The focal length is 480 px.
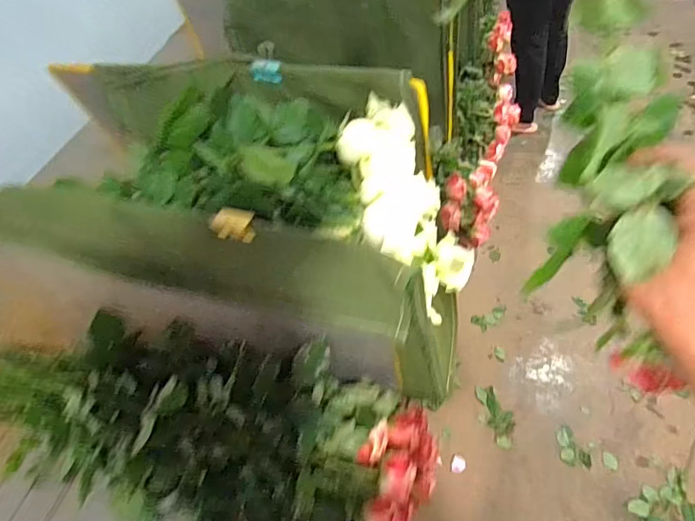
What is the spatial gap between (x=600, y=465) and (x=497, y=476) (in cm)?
28.1

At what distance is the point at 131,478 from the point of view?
58.0 centimetres

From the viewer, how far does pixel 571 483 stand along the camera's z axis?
3.997ft

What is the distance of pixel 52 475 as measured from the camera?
0.700m

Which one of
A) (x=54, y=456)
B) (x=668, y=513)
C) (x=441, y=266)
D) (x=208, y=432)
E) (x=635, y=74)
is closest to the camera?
(x=635, y=74)

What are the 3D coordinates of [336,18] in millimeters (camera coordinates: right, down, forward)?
(-12, -402, 810)

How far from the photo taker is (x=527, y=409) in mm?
1365

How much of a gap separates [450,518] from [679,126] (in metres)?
1.977

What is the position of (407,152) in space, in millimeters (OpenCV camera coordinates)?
(74, -127, 561)

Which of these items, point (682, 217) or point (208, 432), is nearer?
point (682, 217)

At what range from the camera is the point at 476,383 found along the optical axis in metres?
1.445

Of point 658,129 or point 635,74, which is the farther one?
point 658,129

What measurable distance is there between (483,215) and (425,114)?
33.1 centimetres

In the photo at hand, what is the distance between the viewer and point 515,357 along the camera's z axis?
147.9 cm

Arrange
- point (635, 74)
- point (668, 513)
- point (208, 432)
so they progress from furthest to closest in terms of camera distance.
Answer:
1. point (668, 513)
2. point (208, 432)
3. point (635, 74)

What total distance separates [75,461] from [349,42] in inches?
30.38

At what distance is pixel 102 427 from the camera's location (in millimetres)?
641

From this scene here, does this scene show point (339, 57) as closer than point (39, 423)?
No

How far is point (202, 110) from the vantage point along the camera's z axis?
0.591 m

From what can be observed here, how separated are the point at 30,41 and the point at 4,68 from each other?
0.123 m

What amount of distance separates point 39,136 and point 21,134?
7.8cm

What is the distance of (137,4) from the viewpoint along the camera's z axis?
1.687 meters

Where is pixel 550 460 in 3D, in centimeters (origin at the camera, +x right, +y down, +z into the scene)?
(56.9, 55.7, 126.2)
